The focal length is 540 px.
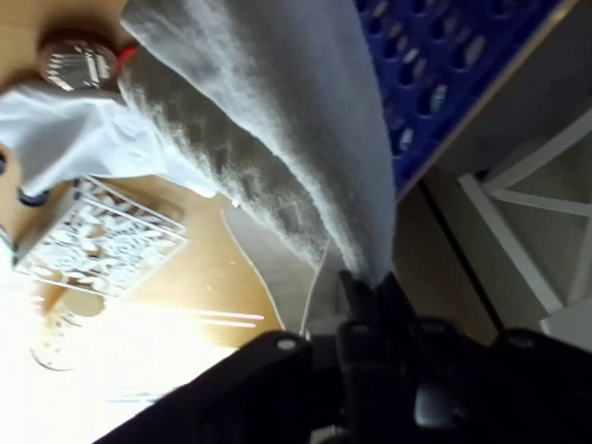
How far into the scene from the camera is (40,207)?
620mm

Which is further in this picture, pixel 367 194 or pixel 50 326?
pixel 50 326

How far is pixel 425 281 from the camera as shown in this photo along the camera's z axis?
1305mm

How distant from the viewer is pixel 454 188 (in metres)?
1.36

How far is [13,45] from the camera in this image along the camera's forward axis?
0.47 m

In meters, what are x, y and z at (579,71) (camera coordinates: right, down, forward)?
(0.549, -0.292, 1.080)

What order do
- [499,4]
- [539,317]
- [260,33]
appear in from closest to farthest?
[260,33] < [499,4] < [539,317]

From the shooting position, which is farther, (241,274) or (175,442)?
(241,274)

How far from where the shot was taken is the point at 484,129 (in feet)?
3.69

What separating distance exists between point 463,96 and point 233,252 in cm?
50.5

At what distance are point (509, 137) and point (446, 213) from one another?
27.5 cm

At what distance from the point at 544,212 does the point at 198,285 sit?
2.627 ft

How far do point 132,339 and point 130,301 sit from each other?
0.11 m

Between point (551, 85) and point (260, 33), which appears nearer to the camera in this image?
point (260, 33)

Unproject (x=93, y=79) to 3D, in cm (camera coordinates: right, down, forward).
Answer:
(-18.9, -13.3, 49.6)

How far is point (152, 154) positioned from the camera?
57.4 centimetres

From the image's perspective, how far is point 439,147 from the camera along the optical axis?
360 mm

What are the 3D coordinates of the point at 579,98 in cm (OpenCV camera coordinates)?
(58.4, -25.4, 114.3)

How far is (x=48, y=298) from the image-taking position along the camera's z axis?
0.73 meters

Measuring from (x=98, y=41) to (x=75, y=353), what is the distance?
45.6 centimetres

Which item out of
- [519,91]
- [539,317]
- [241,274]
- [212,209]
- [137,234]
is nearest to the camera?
[137,234]

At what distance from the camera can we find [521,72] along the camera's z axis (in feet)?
3.35

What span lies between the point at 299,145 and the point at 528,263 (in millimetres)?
1106
